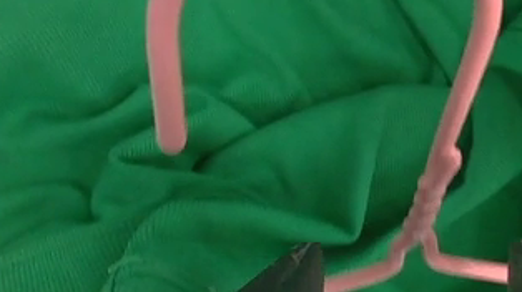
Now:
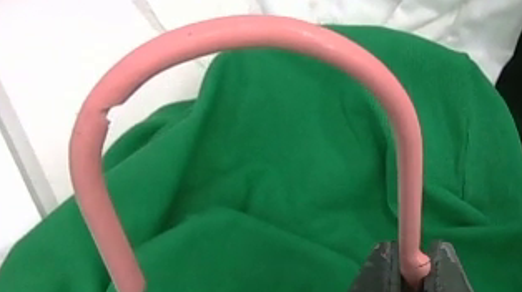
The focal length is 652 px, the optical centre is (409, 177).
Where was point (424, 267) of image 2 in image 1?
on the gripper
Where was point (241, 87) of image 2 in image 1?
out of view
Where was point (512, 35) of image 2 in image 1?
out of view
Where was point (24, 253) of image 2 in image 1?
out of view
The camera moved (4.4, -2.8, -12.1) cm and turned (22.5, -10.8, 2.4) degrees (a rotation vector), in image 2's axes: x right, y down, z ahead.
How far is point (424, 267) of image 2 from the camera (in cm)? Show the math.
Match in image 1: it moves with the camera, so can't triangulate
Depth by eye ≈ 12.6 cm
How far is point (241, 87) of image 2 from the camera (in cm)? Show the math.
Match in image 1: out of view, so can't triangulate
Depth by eye ≈ 39.6 cm
